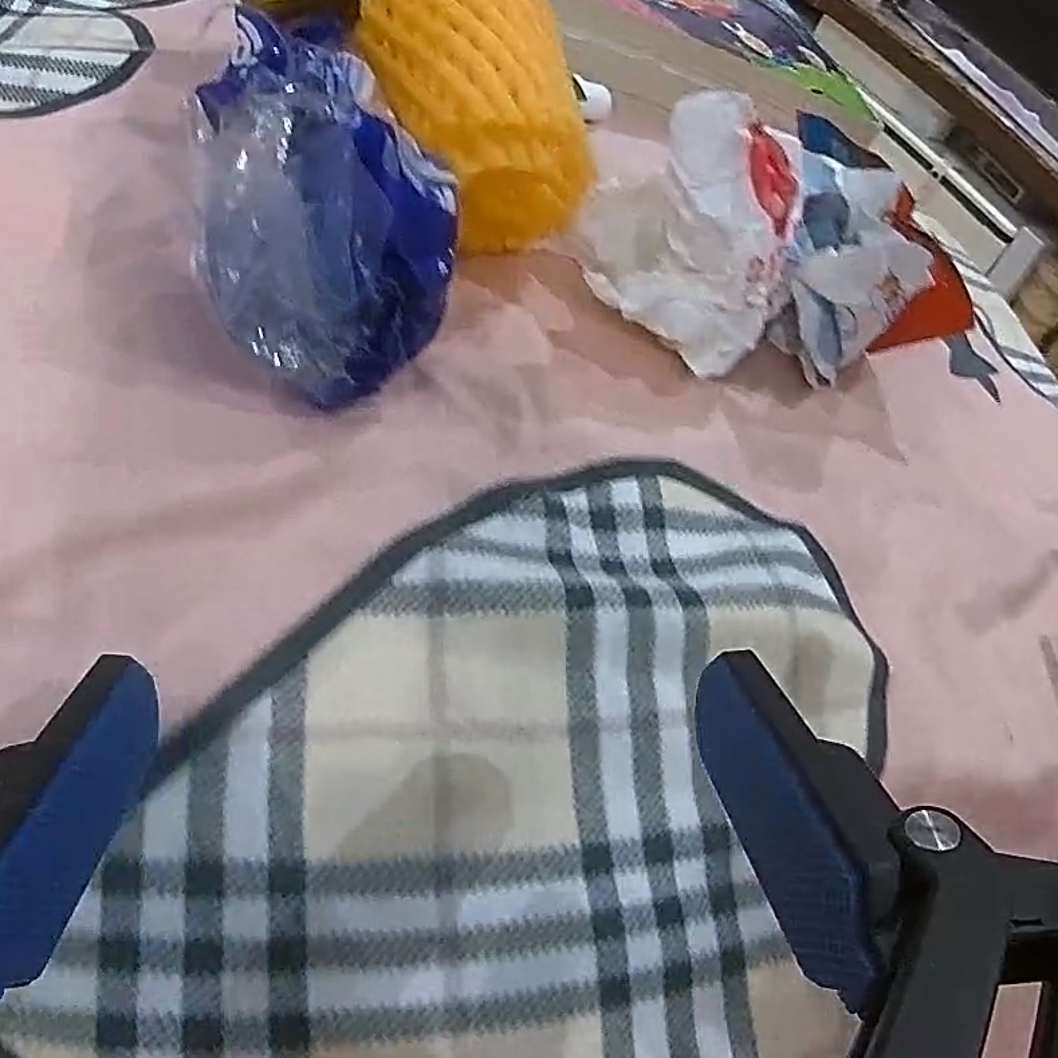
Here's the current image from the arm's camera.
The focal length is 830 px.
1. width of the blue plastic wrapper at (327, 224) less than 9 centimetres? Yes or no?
yes
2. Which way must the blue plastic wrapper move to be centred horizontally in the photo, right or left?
right
